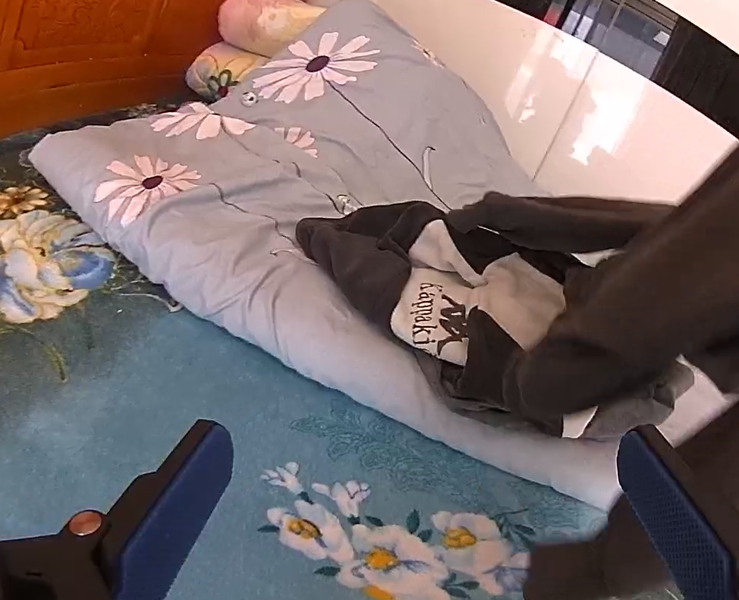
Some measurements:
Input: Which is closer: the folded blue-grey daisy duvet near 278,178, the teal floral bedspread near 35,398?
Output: teal floral bedspread
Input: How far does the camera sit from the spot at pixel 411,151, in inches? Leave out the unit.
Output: 33.7
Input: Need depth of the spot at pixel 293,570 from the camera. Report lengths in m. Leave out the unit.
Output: 0.294
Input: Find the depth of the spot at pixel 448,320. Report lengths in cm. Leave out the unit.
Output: 46.5
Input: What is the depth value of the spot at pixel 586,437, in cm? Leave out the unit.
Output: 43.4
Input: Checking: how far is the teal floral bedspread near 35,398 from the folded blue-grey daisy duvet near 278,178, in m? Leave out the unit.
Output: 0.432
